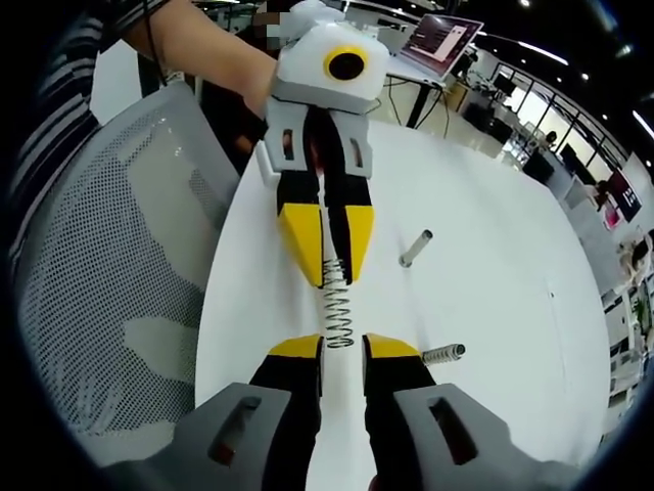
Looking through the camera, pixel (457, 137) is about 110.5 inches away.
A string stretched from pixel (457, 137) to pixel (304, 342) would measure 148.9 inches.
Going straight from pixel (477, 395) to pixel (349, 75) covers 12.8 inches.
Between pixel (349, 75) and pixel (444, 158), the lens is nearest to pixel (349, 75).
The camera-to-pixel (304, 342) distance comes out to 3.8 inches.
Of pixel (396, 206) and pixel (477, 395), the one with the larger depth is pixel (396, 206).
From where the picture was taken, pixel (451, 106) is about 153.5 inches away.
